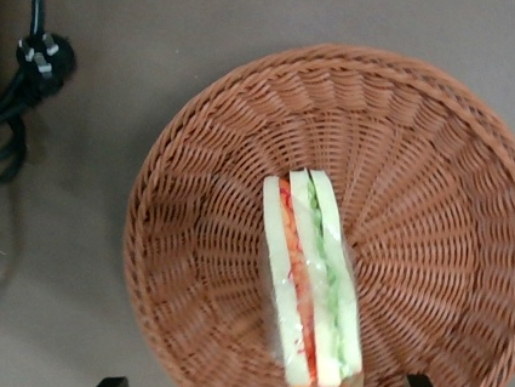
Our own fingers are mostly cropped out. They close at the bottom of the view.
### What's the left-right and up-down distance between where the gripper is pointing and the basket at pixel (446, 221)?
Right: 10.2 cm / up: 2.6 cm.

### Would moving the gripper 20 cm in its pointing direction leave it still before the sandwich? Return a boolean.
False

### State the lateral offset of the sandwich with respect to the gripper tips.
Right: 0.5 cm.

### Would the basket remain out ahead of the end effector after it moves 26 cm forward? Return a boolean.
False

